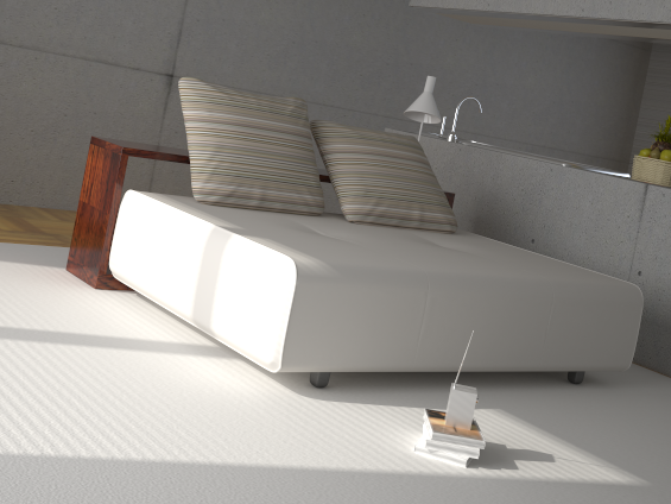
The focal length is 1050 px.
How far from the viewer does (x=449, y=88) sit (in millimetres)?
9469

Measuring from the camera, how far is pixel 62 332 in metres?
4.41

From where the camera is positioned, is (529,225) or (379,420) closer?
(379,420)

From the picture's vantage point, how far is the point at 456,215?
731cm

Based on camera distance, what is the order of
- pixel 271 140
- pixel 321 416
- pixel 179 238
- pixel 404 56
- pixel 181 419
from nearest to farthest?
1. pixel 181 419
2. pixel 321 416
3. pixel 179 238
4. pixel 271 140
5. pixel 404 56

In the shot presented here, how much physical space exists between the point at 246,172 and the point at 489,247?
1403mm

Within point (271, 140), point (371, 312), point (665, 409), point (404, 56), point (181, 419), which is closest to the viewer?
point (181, 419)

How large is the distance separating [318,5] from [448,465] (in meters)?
5.54

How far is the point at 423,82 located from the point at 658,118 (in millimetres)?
3070

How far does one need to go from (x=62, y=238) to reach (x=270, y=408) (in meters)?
3.03

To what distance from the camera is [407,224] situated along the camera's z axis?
19.1ft

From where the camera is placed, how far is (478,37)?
953 centimetres

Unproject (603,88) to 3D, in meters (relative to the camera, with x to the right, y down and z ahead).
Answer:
(2.78, -1.68, 10.67)

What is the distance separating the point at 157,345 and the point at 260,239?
2.04 ft

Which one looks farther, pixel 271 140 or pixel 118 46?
pixel 118 46

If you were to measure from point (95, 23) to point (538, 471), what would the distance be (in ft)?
16.4

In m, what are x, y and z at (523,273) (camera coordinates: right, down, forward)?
(0.87, 0.10, 4.89)

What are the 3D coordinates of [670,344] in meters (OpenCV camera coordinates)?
(1.86, 0.51, 5.87)

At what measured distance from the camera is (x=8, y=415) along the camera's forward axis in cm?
336

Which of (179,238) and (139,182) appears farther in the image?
(139,182)

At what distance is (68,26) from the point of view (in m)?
7.33

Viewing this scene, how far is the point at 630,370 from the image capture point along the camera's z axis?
229 inches

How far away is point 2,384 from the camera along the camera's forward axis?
3.63 meters
